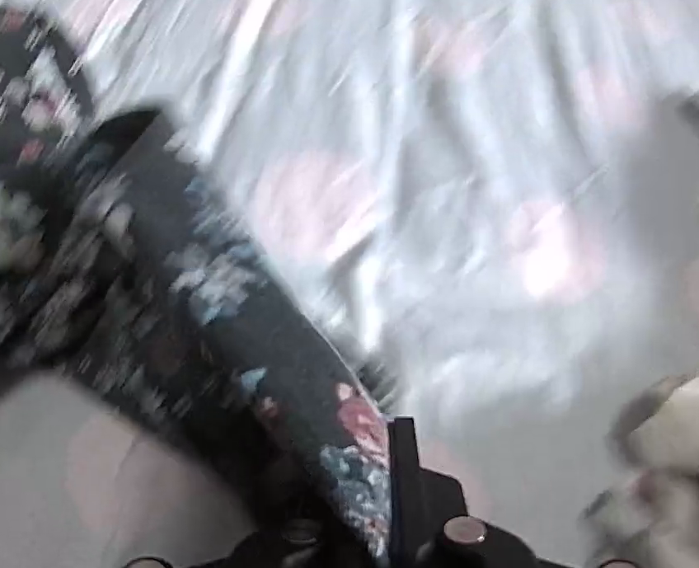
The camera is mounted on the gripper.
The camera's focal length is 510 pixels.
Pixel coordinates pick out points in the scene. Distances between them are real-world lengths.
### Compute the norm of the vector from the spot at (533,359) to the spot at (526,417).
35 millimeters

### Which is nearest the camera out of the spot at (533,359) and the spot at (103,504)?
the spot at (103,504)

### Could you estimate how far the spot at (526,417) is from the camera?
258 millimeters

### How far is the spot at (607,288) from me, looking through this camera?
299 millimeters

